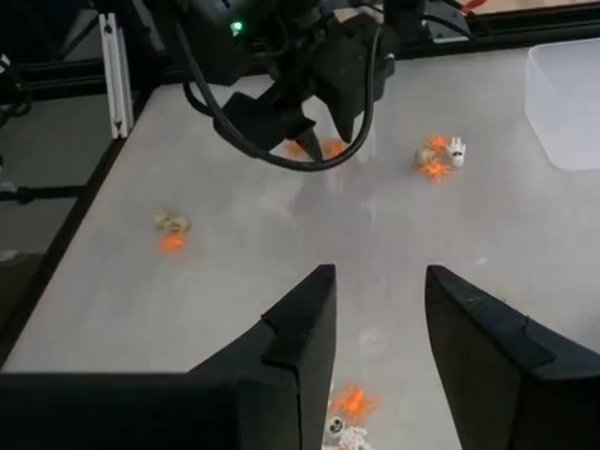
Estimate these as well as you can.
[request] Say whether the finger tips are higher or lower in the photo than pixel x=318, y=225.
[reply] lower
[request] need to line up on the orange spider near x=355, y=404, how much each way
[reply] left by 0.9 centimetres, then down by 15.7 centimetres
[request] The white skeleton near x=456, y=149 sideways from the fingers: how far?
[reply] right by 9.4 centimetres
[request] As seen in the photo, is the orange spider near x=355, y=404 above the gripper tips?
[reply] no
